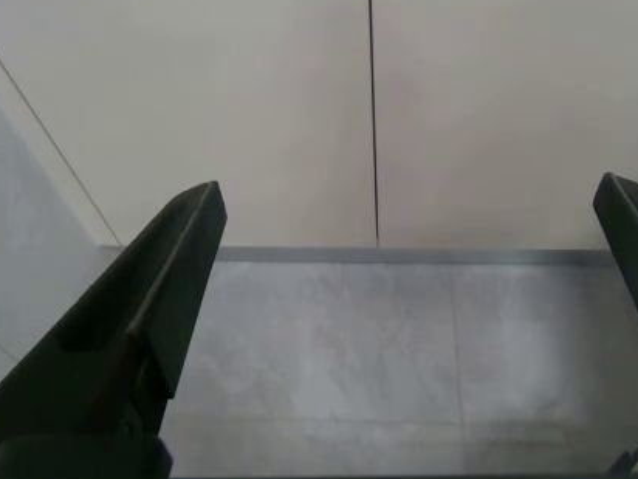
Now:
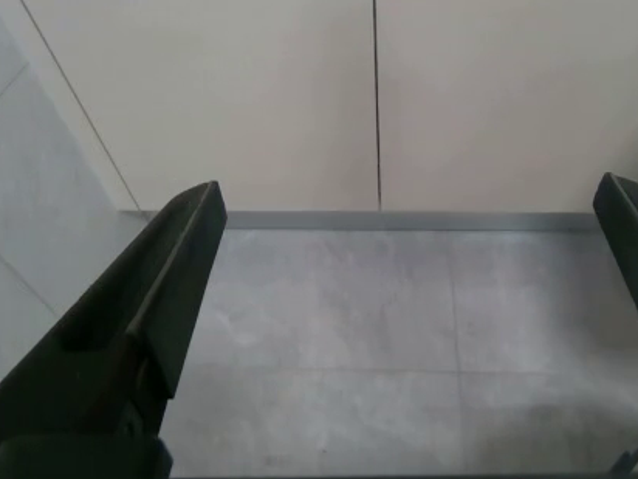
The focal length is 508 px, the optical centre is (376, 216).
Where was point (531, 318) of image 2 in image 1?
[540, 362]
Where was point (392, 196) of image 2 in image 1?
[390, 228]
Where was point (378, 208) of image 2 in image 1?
[376, 244]
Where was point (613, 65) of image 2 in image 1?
[634, 102]
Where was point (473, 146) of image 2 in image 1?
[478, 184]
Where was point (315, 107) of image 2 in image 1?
[306, 144]
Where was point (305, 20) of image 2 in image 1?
[294, 54]
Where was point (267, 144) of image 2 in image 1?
[255, 181]
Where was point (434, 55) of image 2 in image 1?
[437, 90]
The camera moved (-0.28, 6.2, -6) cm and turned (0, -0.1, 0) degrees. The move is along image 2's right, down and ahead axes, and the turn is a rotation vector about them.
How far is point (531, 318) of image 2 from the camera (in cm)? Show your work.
In image 1: (540, 362)
Lens distortion: small
With the camera's turn undone = (540, 362) rotated by (0, 0.1, 0) degrees = (541, 362)
Shift in y = 362 − 318 = 44 px
Pixels from centre = 362 − 216 = 146 px
Depth = (focal length × move down − pixels from centre × move ahead) / shift = (508 × 6.2 − 146 × (-6)) / 44 = (3149.6 − (-876)) / 44 = 4025.6 / 44 = 91.5 cm
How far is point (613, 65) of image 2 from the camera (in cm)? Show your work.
In image 1: (634, 102)
Lens distortion: small
With the camera's turn undone = (634, 102) rotated by (0, 0.1, 0) degrees = (635, 102)
Shift in y = 102 − 65 = 37 px
Pixels from centre = 102 − 216 = -114 px
Depth = (focal length × move down − pixels from centre × move ahead) / shift = (508 × 6.2 − (-114) × (-6)) / 37 = (3149.6 − 684) / 37 = 2465.6 / 37 = 66.6 cm
